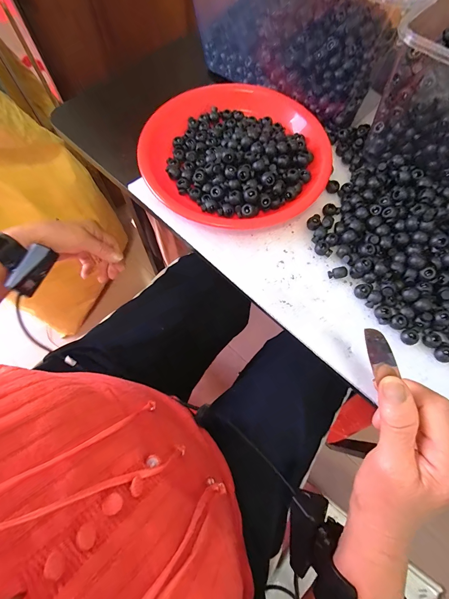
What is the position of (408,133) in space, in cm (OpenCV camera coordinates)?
(19.7, -17.8, 31.0)

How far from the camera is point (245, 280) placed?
0.318 metres

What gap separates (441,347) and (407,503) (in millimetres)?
152

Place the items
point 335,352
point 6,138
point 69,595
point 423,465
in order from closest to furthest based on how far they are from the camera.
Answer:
point 69,595, point 423,465, point 335,352, point 6,138

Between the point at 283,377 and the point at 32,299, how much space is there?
798 millimetres

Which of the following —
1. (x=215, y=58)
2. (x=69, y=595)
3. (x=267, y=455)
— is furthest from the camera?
(x=215, y=58)

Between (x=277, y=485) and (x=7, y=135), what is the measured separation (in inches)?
32.08

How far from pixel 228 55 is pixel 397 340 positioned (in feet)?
1.448

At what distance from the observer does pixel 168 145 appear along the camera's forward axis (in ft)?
1.199

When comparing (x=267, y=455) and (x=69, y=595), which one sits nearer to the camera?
(x=69, y=595)

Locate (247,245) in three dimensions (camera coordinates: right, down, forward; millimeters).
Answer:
(26, -62, 332)

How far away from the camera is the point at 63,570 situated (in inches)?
6.12

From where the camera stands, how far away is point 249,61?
397 mm

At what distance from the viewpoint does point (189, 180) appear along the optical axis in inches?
13.65

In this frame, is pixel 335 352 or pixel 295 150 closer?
pixel 335 352

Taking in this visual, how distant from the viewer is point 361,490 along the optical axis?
0.223m

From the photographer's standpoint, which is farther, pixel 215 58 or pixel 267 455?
pixel 215 58

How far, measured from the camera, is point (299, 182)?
0.345 meters

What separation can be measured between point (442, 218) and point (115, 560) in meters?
0.392

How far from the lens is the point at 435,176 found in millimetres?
320

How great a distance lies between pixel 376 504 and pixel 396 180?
32.0 centimetres

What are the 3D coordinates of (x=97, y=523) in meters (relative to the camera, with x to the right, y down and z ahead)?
(-0.079, 0.138, 0.179)

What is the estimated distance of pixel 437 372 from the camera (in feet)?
0.934
